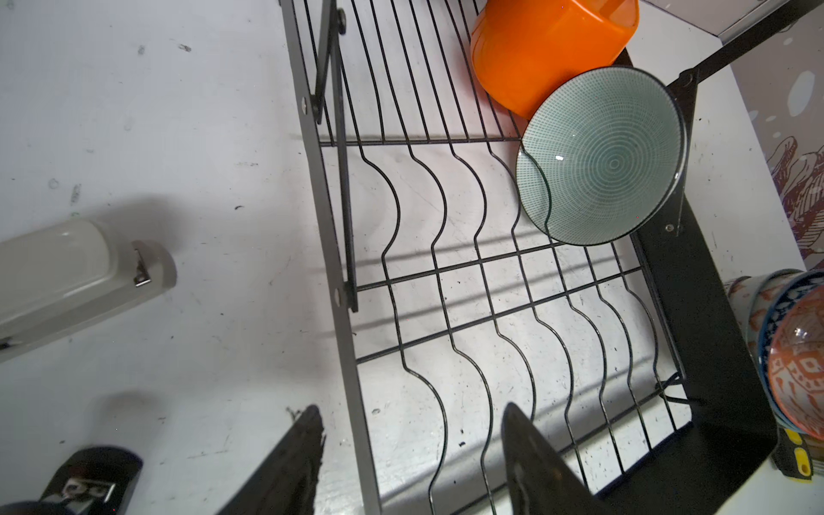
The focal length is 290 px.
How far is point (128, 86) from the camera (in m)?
0.176
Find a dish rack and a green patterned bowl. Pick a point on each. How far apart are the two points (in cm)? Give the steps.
Dish rack: pixel (482, 315), depth ≈ 21.1 cm
Green patterned bowl: pixel (605, 136), depth ≈ 21.1 cm
Difference across the image ≈ 15.1 cm
Depth difference = 21.1 - 21.1 = 0.0 cm
Distance = √(difference across the image² + depth difference²) = √(15.1² + 0.0²) = 15.1 cm
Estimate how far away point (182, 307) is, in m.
0.159
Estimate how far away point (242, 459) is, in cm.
15.3
